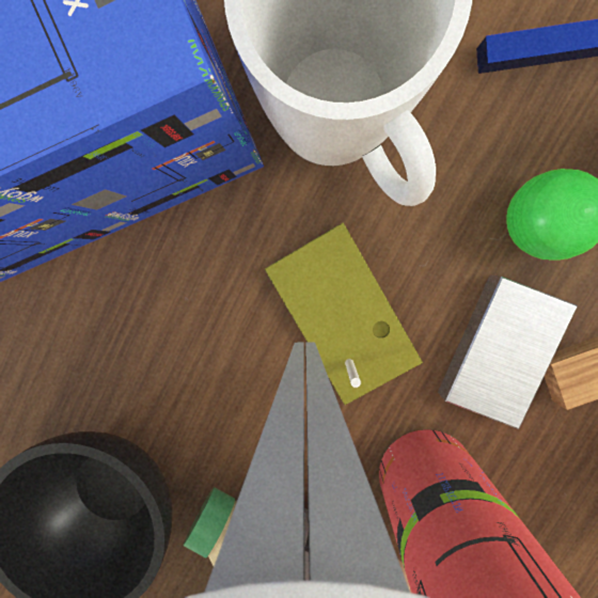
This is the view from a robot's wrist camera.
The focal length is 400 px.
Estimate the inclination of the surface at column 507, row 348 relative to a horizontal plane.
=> 0°
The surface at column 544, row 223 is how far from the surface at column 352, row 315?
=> 10 centimetres
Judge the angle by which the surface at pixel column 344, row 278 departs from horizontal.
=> 0°
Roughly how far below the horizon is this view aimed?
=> 83°
